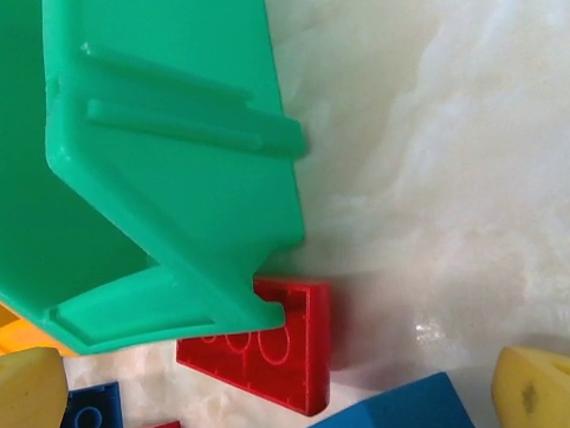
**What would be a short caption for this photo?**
Colourful plastic toy pieces on a pale surface

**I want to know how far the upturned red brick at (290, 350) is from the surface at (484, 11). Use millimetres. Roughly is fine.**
98 mm

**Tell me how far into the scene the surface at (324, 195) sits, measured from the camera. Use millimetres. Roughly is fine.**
145 mm

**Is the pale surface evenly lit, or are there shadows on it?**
There are soft shadows

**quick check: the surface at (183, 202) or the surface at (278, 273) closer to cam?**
The surface at (183, 202)

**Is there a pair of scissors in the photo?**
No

